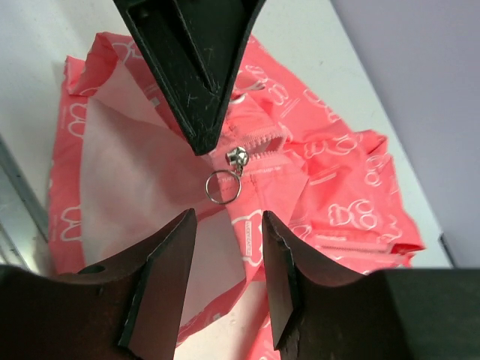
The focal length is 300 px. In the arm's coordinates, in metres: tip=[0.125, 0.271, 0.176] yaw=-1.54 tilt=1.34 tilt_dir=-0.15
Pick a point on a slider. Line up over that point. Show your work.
Slider: pixel (239, 158)
Spot straight below the gripper: (130, 255)
Error right in the picture ≈ 0.007 m
Error up in the picture ≈ 0.035 m
Picture right, in the arm's axes = (cos(yaw), sin(yaw)) = (cos(-1.54), sin(-1.54)) = (0.031, -1.000)
Picture up, in the arm's axes = (-sin(yaw), cos(yaw)) = (1.000, 0.031)
Move = error right × picture right + error up × picture up = 0.007 × (0.031, -1.000) + 0.035 × (1.000, 0.031) = (0.035, -0.006) m
Goal = tip + move = (0.125, 0.271) + (0.035, -0.006) = (0.160, 0.265) m
Distance to move = √(0.035² + (-0.006)²) = 0.036 m
Lined up already (within 0.02 m)? 0.036 ≥ 0.02, so no
